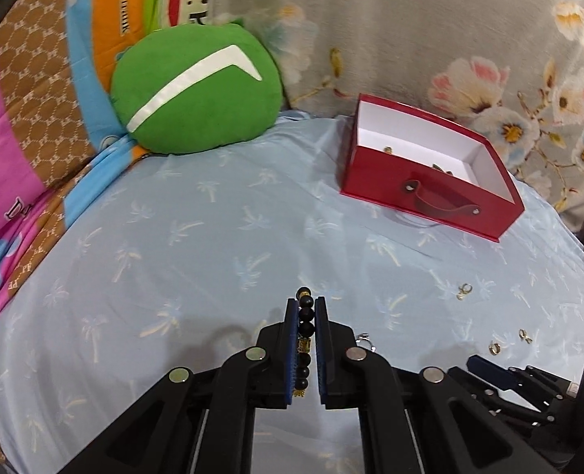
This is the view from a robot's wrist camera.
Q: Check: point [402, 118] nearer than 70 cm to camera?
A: yes
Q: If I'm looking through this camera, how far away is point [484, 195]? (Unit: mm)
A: 305 mm
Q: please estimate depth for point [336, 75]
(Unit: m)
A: 0.464 m
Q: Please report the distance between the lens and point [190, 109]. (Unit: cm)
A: 37.4 cm
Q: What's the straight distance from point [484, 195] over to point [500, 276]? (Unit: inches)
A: 5.4 in
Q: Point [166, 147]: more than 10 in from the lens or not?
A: yes
